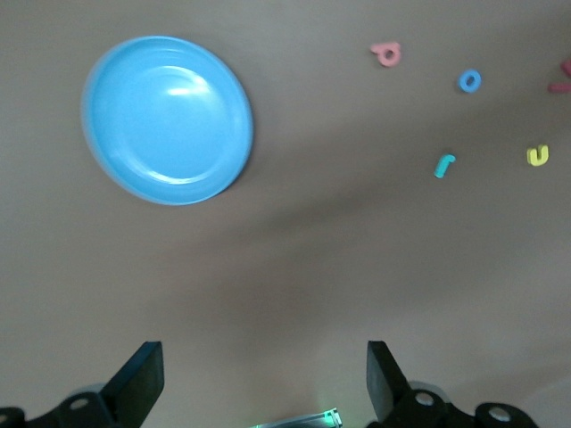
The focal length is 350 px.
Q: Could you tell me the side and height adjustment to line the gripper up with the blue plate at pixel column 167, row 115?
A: left 0.140 m, up 0.165 m
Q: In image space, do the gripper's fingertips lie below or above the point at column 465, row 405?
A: above
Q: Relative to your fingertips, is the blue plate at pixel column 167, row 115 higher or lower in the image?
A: higher
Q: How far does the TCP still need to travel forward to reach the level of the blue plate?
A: 0.278 m
